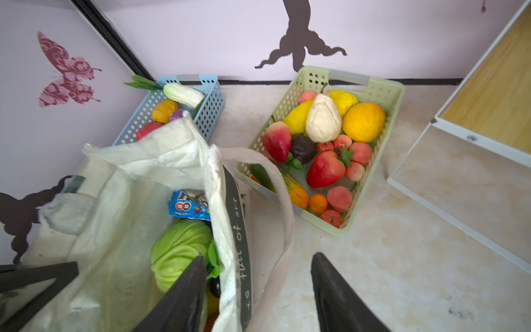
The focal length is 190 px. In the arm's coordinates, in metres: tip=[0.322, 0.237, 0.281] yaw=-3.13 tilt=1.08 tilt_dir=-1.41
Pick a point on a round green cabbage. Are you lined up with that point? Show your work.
Round green cabbage: at (185, 241)
Where the gripper would land, going straight down: (298, 282)
Error right in the image ≈ -0.147 m
Error up in the image ≈ 0.047 m
Image right, in the arm's axes = (cos(yaw), sin(yaw)) = (cos(-3.13), sin(-3.13)) = (-1.000, -0.012)
Image up, in the arm's axes = (-sin(yaw), cos(yaw)) = (0.012, -1.000)
Move = error right * image right + error up * image up = -0.147 * (-1.000, -0.012) + 0.047 * (0.012, -1.000) = (0.148, -0.045) m
Goal = tip + move = (0.322, 0.237) + (0.148, -0.045) = (0.470, 0.192) m
Distance to move = sqrt(0.148^2 + (-0.045)^2) = 0.155 m
Lined up (within 0.02 m)? 0.155 >= 0.02, so no
